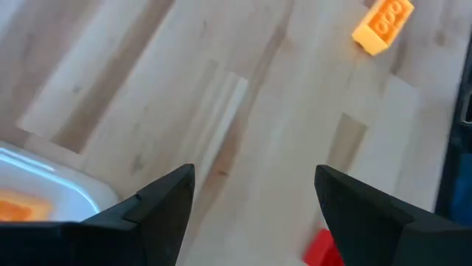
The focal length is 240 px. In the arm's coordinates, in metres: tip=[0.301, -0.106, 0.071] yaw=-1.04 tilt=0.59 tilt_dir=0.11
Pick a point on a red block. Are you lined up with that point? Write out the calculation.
Red block: pixel (323, 247)
Where the gripper would land: (221, 177)
Offset right in the image ≈ 0.086 m
Offset up in the image ≈ -0.057 m
Image right, in the arm's axes = (cos(yaw), sin(yaw)) = (cos(-1.04), sin(-1.04)) = (0.506, -0.862)
Image up, in the arm's axes = (-sin(yaw), cos(yaw)) = (0.862, 0.506)
Move = offset right × image right + offset up × image up = 0.086 × (0.506, -0.862) + (-0.057) × (0.862, 0.506) = (-0.006, -0.103) m
Target = tip + move = (0.301, -0.106) + (-0.006, -0.103) = (0.295, -0.209) m
Length of the move = √((-0.006)² + (-0.103)²) = 0.103 m
Lined up (within 0.02 m)? 0.103 ≥ 0.02, so no
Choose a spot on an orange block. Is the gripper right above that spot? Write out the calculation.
Orange block: pixel (382, 17)
Where the gripper would land: (221, 177)
Offset right in the image ≈ 0.154 m
Offset up in the image ≈ 0.156 m
Image right, in the arm's axes = (cos(yaw), sin(yaw)) = (cos(-1.04), sin(-1.04)) = (0.506, -0.862)
Image up, in the arm's axes = (-sin(yaw), cos(yaw)) = (0.862, 0.506)
Move = offset right × image right + offset up × image up = 0.154 × (0.506, -0.862) + 0.156 × (0.862, 0.506) = (0.212, -0.054) m
Target = tip + move = (0.301, -0.106) + (0.212, -0.054) = (0.513, -0.160) m
Length of the move = √(0.212² + (-0.054)²) = 0.219 m
Lined up (within 0.02 m)? 0.219 ≥ 0.02, so no
